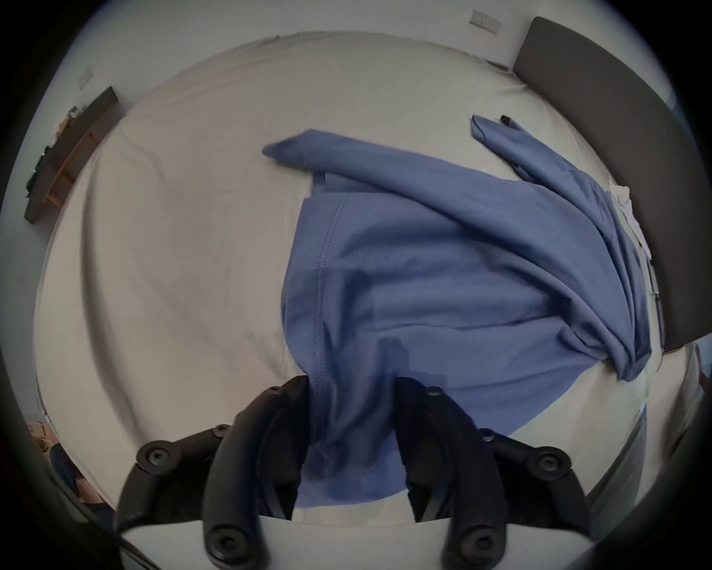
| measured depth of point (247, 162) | 15.0 cm. |
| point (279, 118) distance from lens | 16.7 cm. |
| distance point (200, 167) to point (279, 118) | 9.5 cm. |
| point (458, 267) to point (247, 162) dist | 20.0 cm. |
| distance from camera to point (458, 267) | 15.4 cm. |
